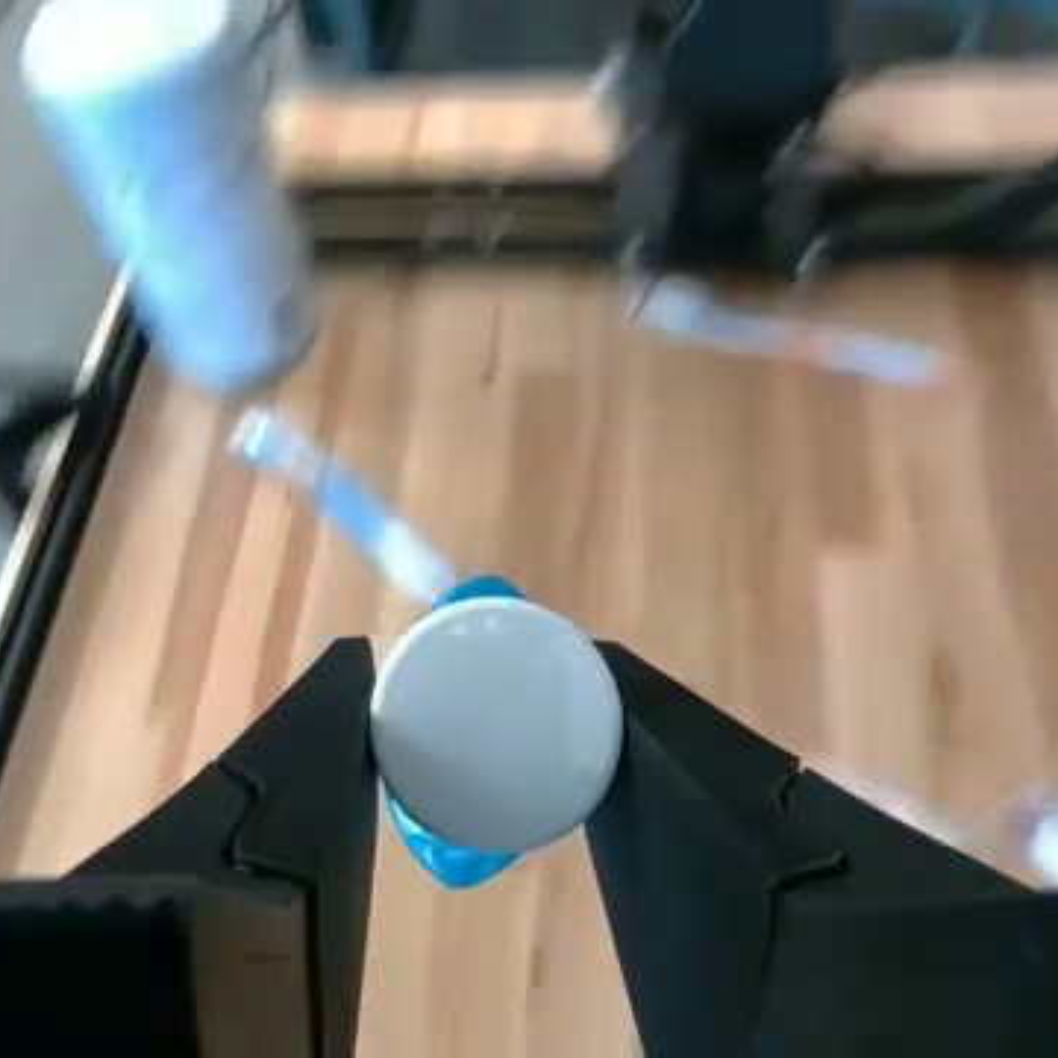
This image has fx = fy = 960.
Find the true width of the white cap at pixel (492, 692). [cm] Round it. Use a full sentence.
A gripper closing on the white cap at pixel (492, 692) needs an opening of about 2 cm.

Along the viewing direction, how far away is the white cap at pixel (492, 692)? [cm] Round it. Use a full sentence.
In this image, the depth of the white cap at pixel (492, 692) is roughly 8 cm.

